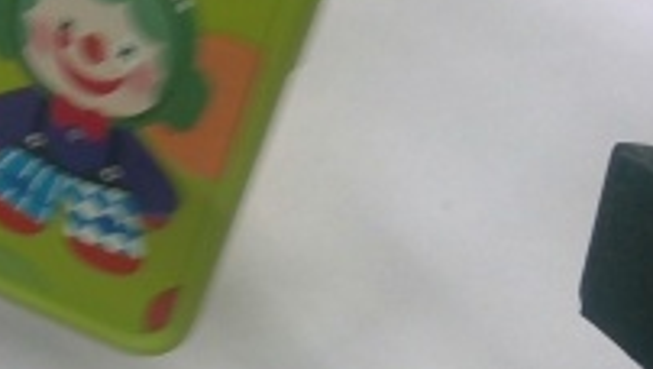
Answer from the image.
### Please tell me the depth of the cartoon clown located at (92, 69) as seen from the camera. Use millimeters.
The camera is 128 millimeters from the cartoon clown located at (92, 69).

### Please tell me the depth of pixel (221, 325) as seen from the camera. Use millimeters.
The camera is 212 millimeters from pixel (221, 325).

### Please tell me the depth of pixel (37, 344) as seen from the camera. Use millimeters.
The camera is 213 millimeters from pixel (37, 344).

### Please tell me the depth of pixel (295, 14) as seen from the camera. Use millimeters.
The camera is 116 millimeters from pixel (295, 14).

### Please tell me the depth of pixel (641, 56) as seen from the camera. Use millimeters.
The camera is 255 millimeters from pixel (641, 56).

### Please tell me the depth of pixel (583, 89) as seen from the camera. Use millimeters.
The camera is 249 millimeters from pixel (583, 89).

